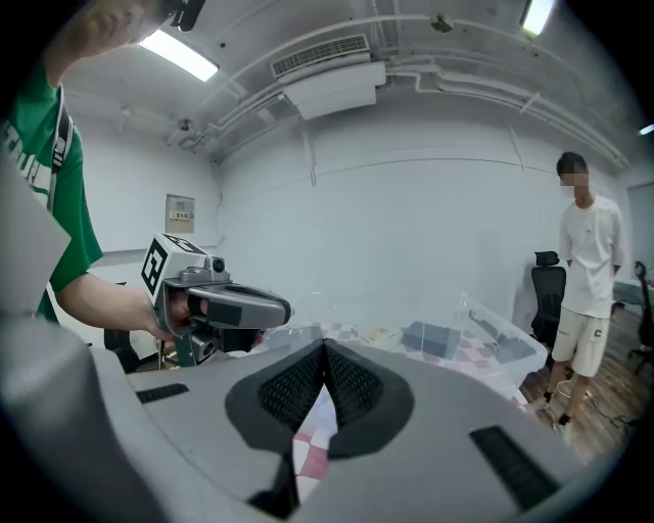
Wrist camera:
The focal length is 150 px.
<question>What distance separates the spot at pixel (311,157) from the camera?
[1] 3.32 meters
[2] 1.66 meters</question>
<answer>2</answer>
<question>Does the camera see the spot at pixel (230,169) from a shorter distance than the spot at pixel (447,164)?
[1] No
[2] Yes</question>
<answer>1</answer>
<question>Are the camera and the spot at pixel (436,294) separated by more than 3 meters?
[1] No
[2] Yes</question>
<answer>1</answer>
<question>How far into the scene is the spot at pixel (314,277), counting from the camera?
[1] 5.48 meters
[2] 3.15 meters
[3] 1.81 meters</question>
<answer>3</answer>
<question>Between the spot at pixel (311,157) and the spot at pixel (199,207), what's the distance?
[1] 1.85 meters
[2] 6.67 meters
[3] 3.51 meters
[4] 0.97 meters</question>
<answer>1</answer>
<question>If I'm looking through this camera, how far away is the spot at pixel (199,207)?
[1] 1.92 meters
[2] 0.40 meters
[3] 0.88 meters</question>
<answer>1</answer>
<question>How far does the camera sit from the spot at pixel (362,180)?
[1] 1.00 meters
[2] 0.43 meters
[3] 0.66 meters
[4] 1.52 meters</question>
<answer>4</answer>
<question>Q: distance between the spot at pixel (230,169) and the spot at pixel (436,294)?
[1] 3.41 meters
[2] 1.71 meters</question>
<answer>1</answer>
